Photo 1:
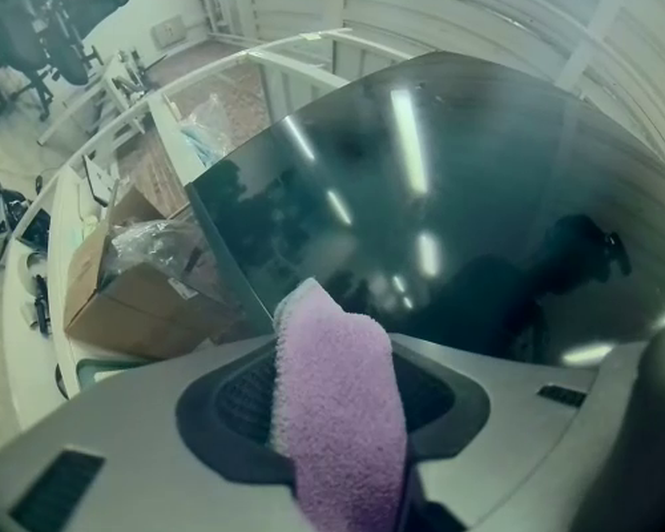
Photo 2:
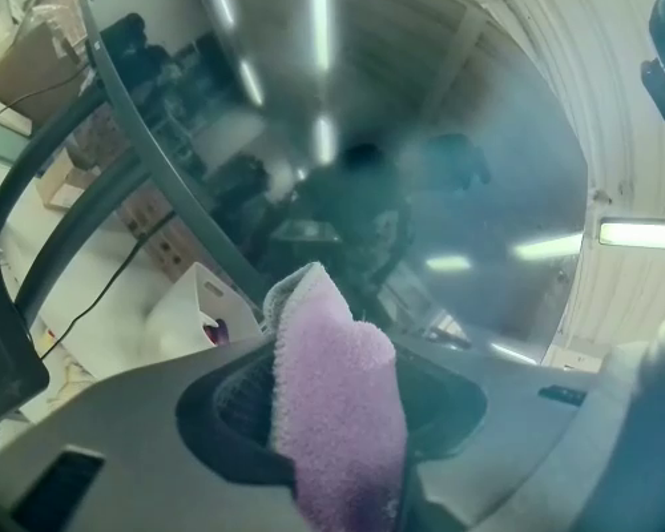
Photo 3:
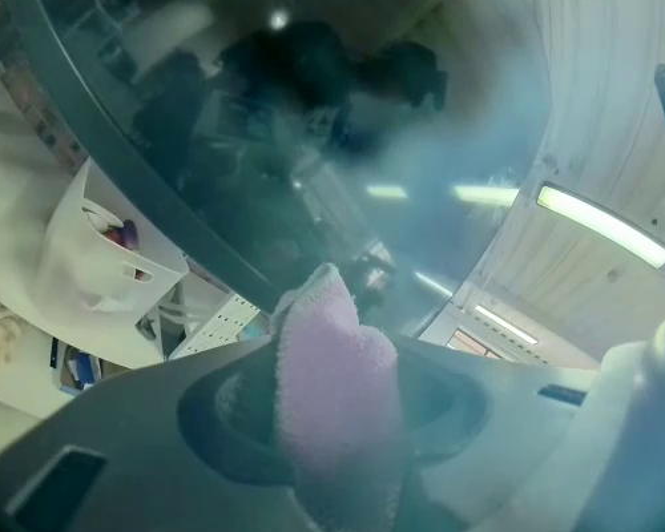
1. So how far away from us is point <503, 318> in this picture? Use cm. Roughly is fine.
From the look of it, point <503, 318> is 318 cm from the camera.
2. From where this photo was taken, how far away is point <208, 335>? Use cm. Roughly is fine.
Point <208, 335> sits 47 cm from the camera.
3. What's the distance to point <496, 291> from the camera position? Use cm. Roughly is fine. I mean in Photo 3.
The estimated depth of point <496, 291> from the camera is 286 cm.
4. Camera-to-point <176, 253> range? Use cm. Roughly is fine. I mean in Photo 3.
Point <176, 253> has a depth from the camera of 45 cm.
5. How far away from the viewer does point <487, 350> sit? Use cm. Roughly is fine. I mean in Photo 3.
The camera is separated from point <487, 350> by 353 cm.
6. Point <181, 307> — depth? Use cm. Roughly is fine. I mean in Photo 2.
Seen from the camera, point <181, 307> lies at a depth of 42 cm.
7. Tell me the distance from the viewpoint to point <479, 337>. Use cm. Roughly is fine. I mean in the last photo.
From where the picture was taken, point <479, 337> is about 362 cm away.
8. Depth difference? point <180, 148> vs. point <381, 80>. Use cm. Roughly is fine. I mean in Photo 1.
The depth of point <180, 148> exceeds that of point <381, 80> by 4 cm.
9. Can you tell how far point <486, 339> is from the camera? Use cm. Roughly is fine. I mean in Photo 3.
Point <486, 339> appears at a camera distance of 353 cm.
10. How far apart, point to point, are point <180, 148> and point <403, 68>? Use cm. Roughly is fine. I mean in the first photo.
As the crow flies, point <180, 148> to point <403, 68> is 50 cm.
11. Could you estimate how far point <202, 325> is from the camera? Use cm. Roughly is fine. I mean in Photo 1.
The distance between the lens and point <202, 325> is 47 cm.
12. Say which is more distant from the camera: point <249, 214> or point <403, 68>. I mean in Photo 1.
Measured from the camera, the farther of point <249, 214> and point <403, 68> is point <403, 68>.
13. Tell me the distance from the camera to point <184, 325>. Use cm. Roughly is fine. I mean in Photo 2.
Along the camera's viewing axis, point <184, 325> is 39 cm out.
